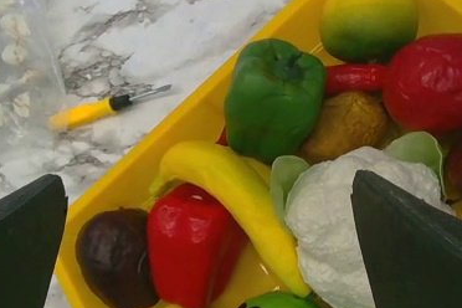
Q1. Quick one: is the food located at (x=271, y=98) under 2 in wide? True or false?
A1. False.

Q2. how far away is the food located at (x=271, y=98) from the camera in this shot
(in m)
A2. 0.331 m.

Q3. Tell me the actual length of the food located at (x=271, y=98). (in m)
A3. 0.091 m.

